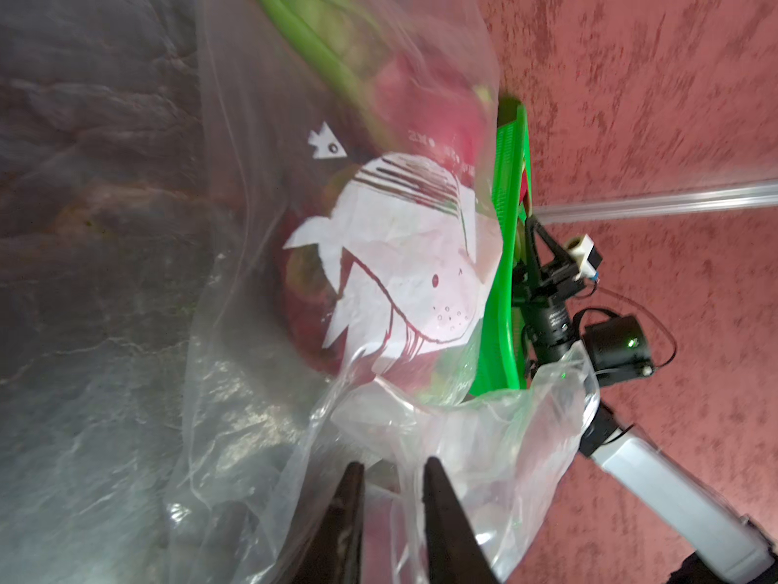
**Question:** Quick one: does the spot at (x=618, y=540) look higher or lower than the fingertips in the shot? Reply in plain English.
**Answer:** In the shot, the spot at (x=618, y=540) appears lower than the fingertips.

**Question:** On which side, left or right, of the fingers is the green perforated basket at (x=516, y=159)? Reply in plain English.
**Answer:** The green perforated basket at (x=516, y=159)? right.

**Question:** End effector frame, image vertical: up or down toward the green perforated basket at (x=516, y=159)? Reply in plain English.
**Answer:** Up from the camera's view.

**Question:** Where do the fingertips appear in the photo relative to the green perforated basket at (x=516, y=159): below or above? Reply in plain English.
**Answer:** In the photo, the fingertips are below the green perforated basket at (x=516, y=159).

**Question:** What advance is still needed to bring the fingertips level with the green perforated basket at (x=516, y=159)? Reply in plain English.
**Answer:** 34.3cm.

